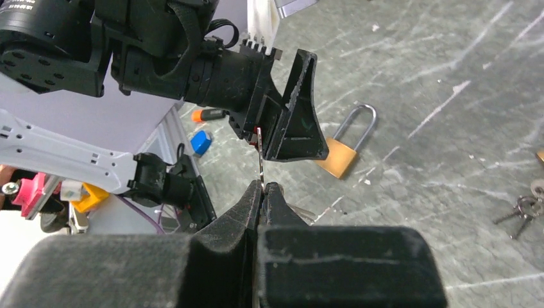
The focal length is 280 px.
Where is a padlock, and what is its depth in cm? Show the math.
Location: (342, 154)
Opposite edges: (327, 171), (367, 104)
Size in the image = √((367 - 327)² + (171 - 104)²) = 78 px
True size ≈ 11.9 cm
Distance = focal length × true size / size in the image = 280 × 11.9 / 78 = 42.7 cm
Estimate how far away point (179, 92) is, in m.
0.238
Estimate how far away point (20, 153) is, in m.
0.365
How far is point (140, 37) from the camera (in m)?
0.196
